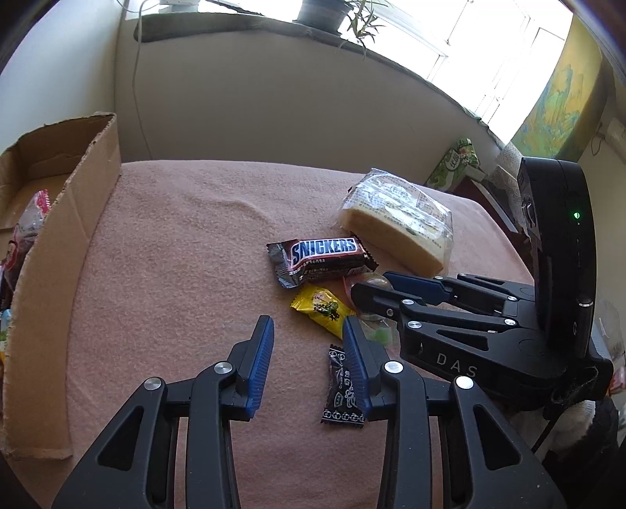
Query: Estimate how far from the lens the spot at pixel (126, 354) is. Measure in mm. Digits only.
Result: 97
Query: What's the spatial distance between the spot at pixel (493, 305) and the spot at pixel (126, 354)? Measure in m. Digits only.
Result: 0.225
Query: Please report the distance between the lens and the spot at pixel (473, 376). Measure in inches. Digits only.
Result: 2.7
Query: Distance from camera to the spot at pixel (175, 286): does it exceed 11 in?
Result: No.
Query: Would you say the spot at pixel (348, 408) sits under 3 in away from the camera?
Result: No.
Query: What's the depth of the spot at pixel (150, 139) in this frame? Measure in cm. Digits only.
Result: 46.9
